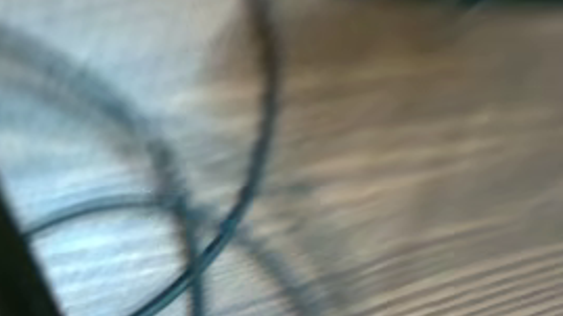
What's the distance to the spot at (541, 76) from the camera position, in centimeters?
Along the camera's viewing axis, the spot at (541, 76) is 29.9 centimeters out.

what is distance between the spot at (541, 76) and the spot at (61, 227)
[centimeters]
The spot at (541, 76) and the spot at (61, 227) sit about 20.7 centimeters from each other.

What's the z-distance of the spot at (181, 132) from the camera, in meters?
Measured from the camera, the spot at (181, 132) is 0.224 meters away.

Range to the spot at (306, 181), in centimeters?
Measured from the camera, the spot at (306, 181) is 24.2 centimeters away.

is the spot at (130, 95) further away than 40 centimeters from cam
No

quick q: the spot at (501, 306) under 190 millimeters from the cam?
No

